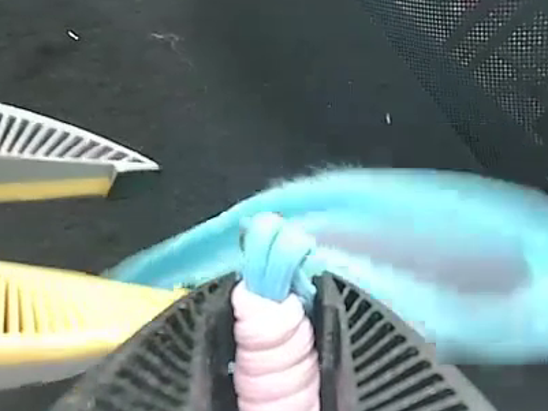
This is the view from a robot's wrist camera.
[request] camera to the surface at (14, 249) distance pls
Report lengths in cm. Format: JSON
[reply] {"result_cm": 35.0}
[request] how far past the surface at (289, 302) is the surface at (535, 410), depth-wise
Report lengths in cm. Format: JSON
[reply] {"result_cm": 28.5}
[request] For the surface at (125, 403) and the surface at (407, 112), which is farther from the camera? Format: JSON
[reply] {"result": "surface at (407, 112)"}
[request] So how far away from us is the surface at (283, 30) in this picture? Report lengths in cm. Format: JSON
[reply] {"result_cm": 49.5}
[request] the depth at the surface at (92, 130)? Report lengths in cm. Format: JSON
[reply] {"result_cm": 39.8}
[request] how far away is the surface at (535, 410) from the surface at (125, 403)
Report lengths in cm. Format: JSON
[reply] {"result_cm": 39.1}
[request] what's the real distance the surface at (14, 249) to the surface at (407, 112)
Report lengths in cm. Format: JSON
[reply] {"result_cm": 30.8}
